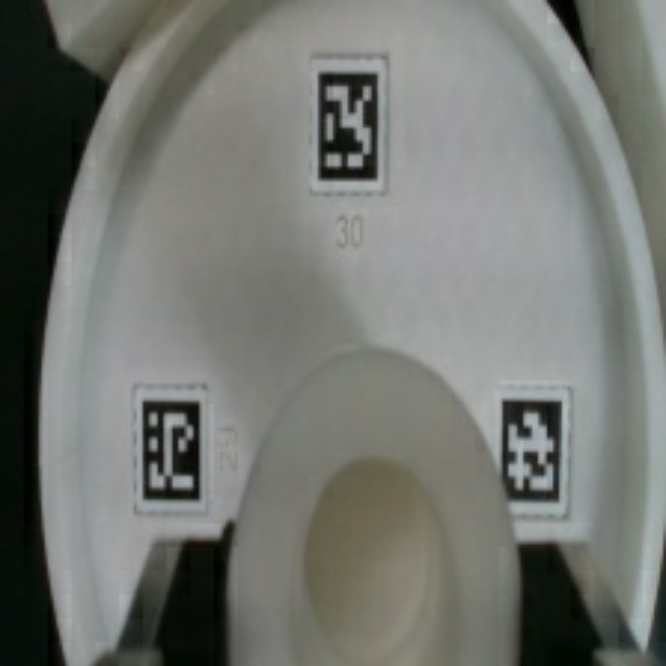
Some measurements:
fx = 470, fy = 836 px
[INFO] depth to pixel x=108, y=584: 16 cm
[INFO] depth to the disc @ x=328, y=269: 16 cm
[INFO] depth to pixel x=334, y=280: 16 cm
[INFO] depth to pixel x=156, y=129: 15 cm
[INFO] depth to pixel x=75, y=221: 15 cm
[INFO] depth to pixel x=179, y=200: 16 cm
